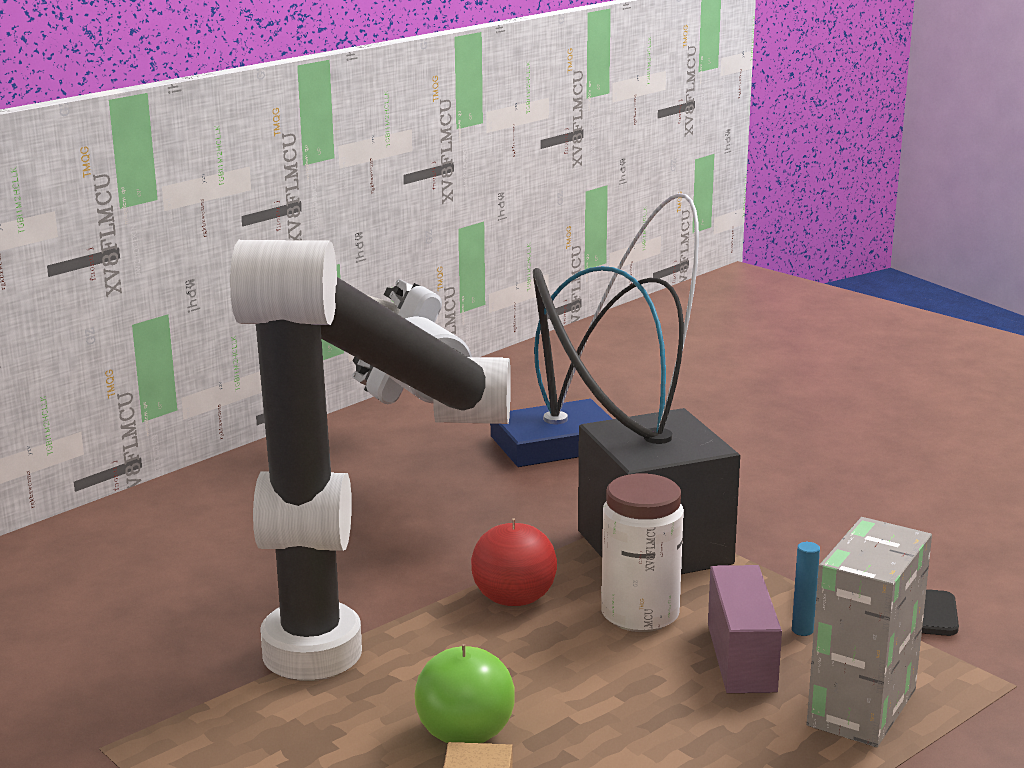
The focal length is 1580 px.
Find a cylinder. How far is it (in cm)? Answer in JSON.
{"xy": [805, 588], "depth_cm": 139.1}
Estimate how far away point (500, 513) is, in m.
1.64
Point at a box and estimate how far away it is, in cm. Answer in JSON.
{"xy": [868, 630], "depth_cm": 122.2}
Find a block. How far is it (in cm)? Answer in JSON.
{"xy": [744, 629], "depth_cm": 130.3}
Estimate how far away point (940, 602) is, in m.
1.45
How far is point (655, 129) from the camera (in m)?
2.18
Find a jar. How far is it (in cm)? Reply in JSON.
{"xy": [642, 552], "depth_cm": 138.0}
